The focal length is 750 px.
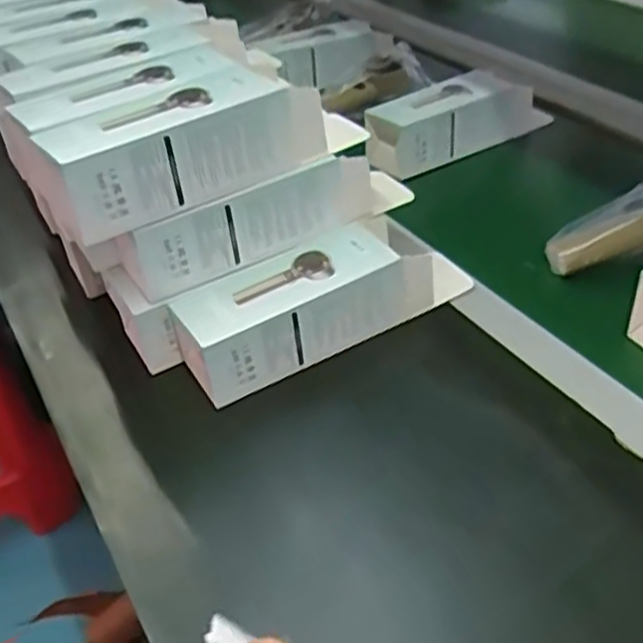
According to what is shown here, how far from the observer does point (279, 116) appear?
1.669 ft

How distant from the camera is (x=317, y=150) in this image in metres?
0.54

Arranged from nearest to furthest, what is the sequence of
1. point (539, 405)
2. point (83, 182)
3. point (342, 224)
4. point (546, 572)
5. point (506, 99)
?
point (546, 572) < point (83, 182) < point (539, 405) < point (342, 224) < point (506, 99)

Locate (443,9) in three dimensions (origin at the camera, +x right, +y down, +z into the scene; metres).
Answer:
(0.232, -0.594, 1.410)

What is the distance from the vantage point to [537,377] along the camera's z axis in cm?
51.6

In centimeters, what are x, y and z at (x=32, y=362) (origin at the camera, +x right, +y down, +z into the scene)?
(-21.9, 3.1, 56.1)

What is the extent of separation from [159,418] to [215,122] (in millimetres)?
213

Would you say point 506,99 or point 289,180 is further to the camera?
point 506,99

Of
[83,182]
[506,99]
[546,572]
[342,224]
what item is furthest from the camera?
[506,99]

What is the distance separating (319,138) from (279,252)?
8.7cm

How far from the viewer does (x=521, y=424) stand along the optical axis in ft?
1.59

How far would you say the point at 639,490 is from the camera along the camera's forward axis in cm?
44.2

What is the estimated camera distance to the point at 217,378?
50.0 centimetres

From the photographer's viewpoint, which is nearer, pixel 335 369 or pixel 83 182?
pixel 83 182

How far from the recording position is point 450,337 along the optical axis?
552 millimetres

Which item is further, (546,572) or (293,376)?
(293,376)

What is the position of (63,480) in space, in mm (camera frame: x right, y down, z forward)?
(-449, 276, 1296)

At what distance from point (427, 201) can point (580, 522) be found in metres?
0.43

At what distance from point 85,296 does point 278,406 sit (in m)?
0.23

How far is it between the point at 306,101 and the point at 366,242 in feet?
0.37

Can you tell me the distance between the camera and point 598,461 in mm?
458

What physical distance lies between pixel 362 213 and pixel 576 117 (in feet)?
1.34

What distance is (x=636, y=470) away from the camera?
0.45m
